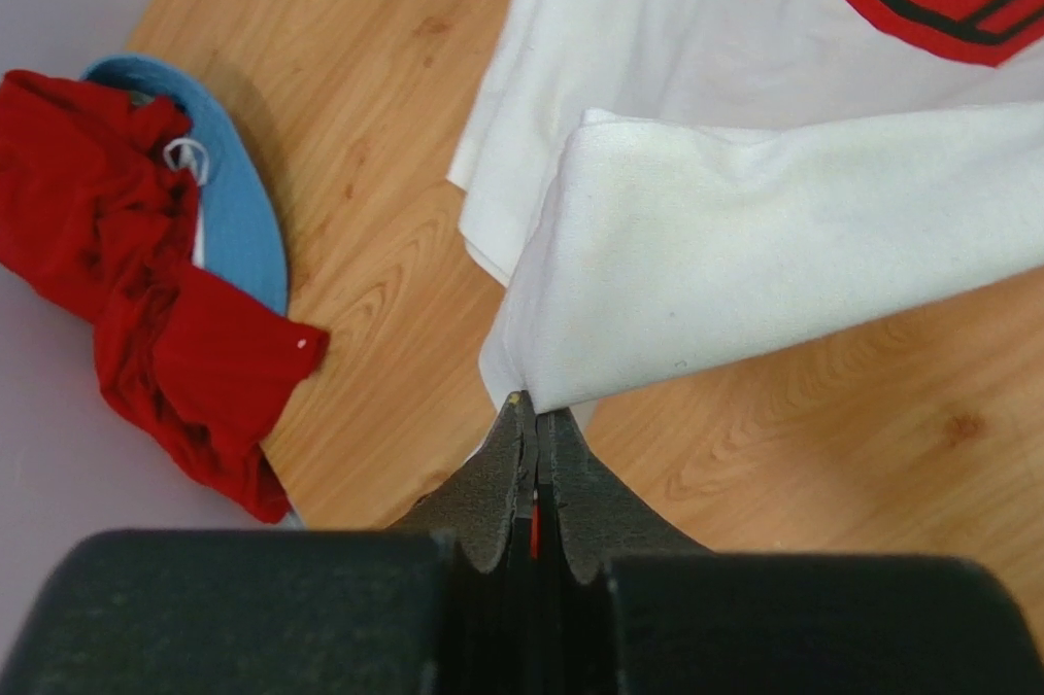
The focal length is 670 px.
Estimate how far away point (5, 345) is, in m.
0.46
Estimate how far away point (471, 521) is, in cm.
8.0
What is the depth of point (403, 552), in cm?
3.2
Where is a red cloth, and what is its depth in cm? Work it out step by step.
Location: (200, 358)
Endpoints: (5, 77), (274, 423)
Apparent span = sqrt((274 - 5)^2 + (423 - 77)^2) = 438 px
Physical span ≈ 26.2 cm
Distance from the camera = focal length * physical span / apparent span = 670 * 26.2 / 438 = 40.1 cm
